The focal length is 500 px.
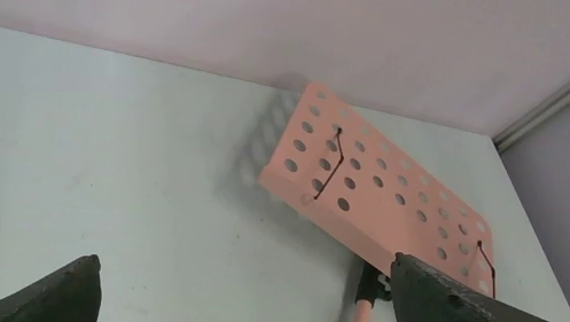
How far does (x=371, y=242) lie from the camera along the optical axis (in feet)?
2.070

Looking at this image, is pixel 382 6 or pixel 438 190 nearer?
pixel 382 6

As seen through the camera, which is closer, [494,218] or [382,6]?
[382,6]

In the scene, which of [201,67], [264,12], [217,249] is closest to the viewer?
[217,249]

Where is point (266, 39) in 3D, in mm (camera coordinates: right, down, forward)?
(-29, -174, 732)

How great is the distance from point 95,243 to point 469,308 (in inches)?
19.09

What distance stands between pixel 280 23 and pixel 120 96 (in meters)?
0.245

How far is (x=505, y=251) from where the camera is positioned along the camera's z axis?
866 mm

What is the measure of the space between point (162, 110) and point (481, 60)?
21.26 inches

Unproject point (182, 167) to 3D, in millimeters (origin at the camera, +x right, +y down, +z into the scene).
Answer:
(-133, 10, 631)

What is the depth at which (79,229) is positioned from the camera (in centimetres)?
51.6

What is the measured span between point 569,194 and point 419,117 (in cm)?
31.6

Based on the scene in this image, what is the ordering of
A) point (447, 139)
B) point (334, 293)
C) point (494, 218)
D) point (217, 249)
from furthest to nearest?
point (447, 139), point (494, 218), point (334, 293), point (217, 249)

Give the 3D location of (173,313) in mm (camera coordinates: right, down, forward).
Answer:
(-120, 164, 513)

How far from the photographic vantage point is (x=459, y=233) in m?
0.772

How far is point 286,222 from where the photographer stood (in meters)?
0.664

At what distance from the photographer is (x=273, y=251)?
62.6cm

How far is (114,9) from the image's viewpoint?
639mm

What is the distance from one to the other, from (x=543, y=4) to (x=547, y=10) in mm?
21

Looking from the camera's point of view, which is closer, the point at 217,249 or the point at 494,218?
the point at 217,249

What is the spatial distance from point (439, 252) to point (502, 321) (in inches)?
25.61

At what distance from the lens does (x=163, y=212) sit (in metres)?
0.578

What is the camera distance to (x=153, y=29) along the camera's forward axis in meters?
0.675
